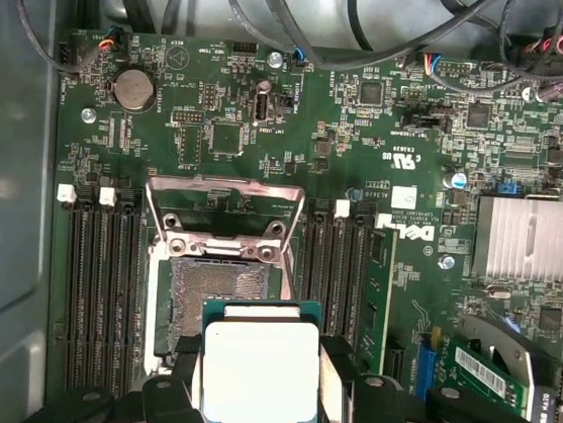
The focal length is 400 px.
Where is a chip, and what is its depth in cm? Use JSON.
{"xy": [478, 116], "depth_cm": 21.3}
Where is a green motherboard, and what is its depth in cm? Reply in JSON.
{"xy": [377, 138], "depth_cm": 21.4}
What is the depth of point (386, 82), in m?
0.21
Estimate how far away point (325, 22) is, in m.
0.22
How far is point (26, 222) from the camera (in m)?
0.19
